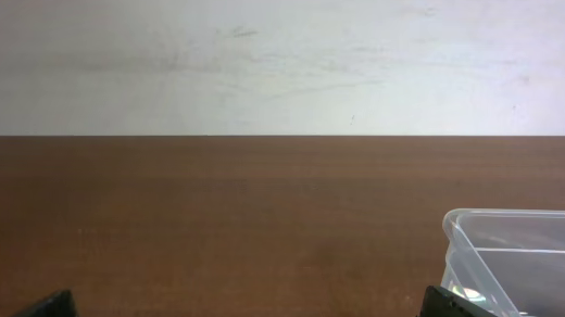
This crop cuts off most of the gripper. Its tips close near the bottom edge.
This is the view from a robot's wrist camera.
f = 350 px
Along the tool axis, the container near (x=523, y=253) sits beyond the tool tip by 14 centimetres.
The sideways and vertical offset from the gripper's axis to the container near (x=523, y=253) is 20 centimetres right and 9 centimetres down.
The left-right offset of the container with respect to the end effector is 20 centimetres right.
